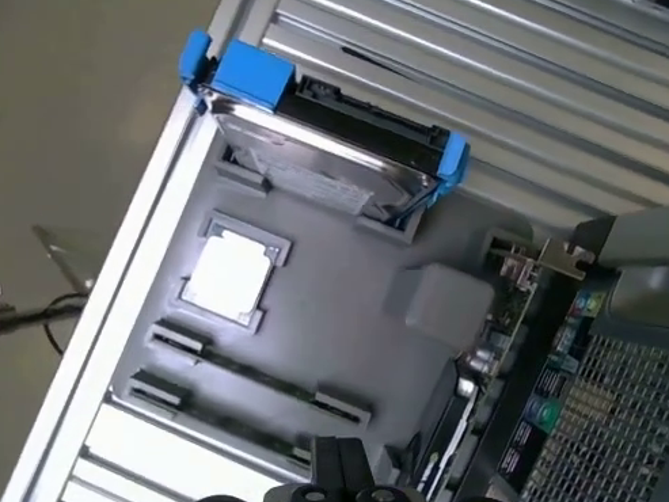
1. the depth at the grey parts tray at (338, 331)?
13.3 inches
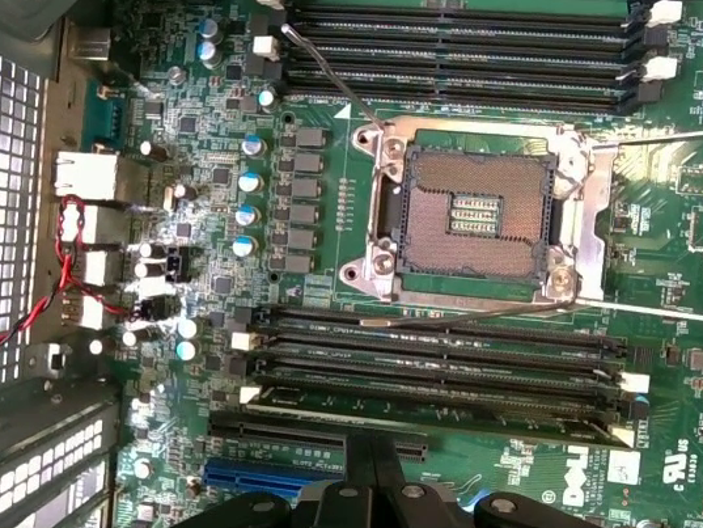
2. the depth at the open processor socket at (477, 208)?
8.3 inches
